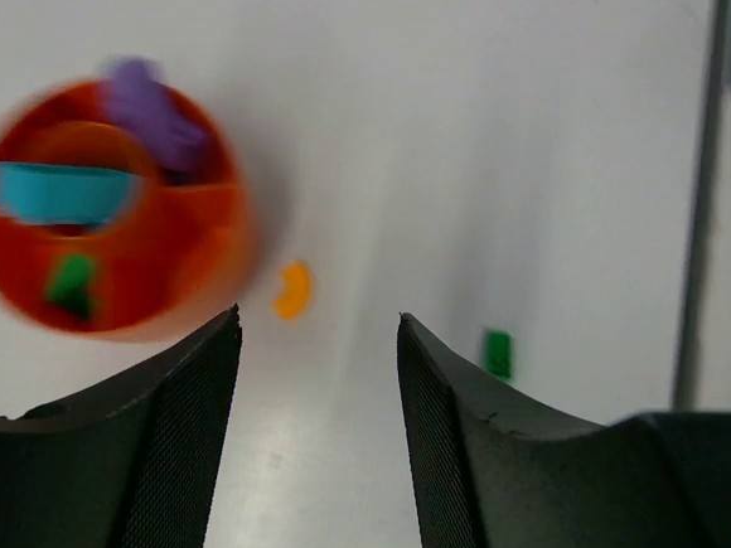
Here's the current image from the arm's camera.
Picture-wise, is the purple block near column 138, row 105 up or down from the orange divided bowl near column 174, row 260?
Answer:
Up.
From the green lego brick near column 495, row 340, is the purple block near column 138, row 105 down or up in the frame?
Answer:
Up.
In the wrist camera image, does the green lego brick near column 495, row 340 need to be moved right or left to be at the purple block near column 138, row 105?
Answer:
Left.
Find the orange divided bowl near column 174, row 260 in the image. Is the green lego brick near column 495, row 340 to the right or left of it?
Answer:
Right.
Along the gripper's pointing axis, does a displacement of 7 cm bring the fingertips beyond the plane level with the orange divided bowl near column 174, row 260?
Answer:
No.
